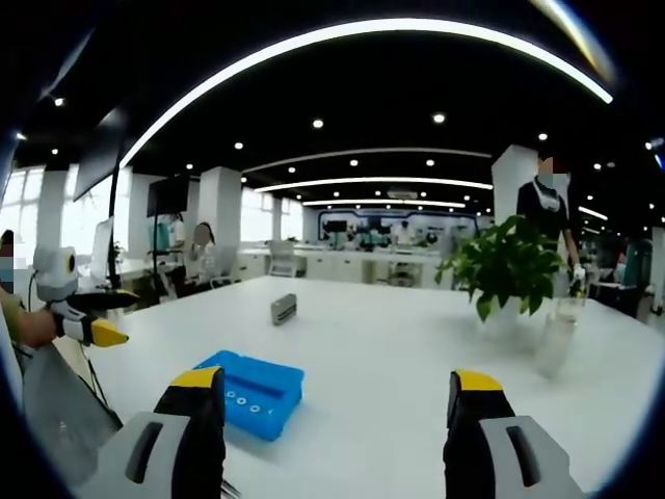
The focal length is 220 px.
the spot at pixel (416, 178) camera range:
419.9cm
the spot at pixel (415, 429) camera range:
22.9cm
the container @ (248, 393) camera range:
29.8cm
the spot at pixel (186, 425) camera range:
6.7cm
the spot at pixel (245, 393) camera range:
29.7cm
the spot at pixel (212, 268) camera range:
216.6cm
